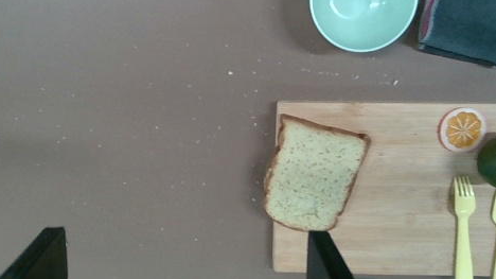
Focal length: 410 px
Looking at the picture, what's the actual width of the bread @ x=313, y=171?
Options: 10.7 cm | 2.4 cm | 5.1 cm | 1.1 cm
10.7 cm
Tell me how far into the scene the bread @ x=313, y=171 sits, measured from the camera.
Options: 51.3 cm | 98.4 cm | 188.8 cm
51.3 cm
